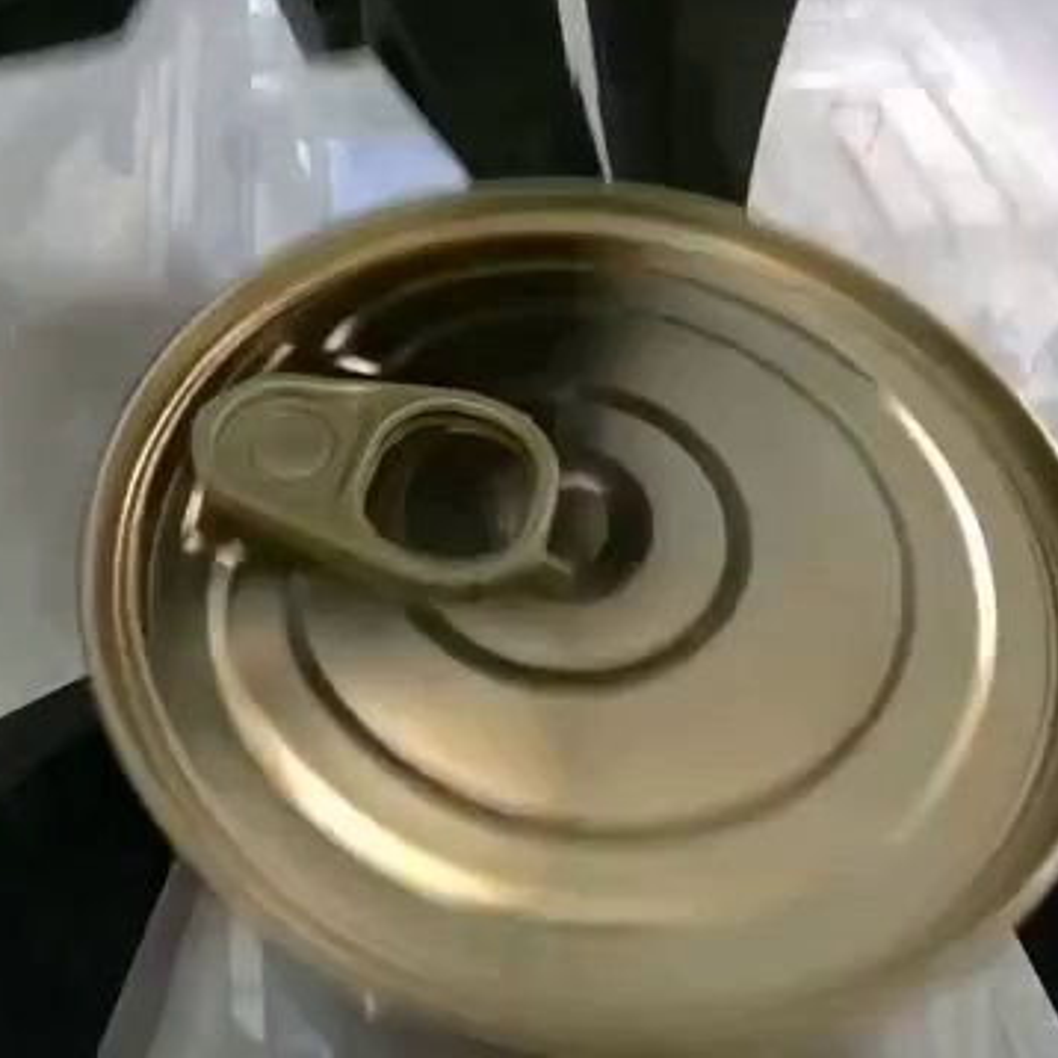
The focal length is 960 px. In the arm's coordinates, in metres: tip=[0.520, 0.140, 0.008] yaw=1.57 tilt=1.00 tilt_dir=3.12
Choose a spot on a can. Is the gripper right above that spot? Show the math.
Can: at (589, 589)
Spot straight below the gripper: (584, 687)
Offset right in the picture ≈ -0.002 m
Offset up in the picture ≈ -0.004 m
Picture right, in the arm's axes = (cos(yaw), sin(yaw)) = (cos(1.57), sin(1.57)) = (0.001, 1.000)
Picture up, in the arm's axes = (-sin(yaw), cos(yaw)) = (-1.000, 0.001)
Move = offset right × picture right + offset up × picture up = -0.002 × (0.001, 1.000) + (-0.004) × (-1.000, 0.001) = (0.004, -0.002) m
Goal = tip + move = (0.520, 0.140) + (0.004, -0.002) = (0.524, 0.138) m
Length of the move = √(0.004² + (-0.002)²) = 0.004 m
Lined up (within 0.02 m)? 0.004 < 0.02, so yes
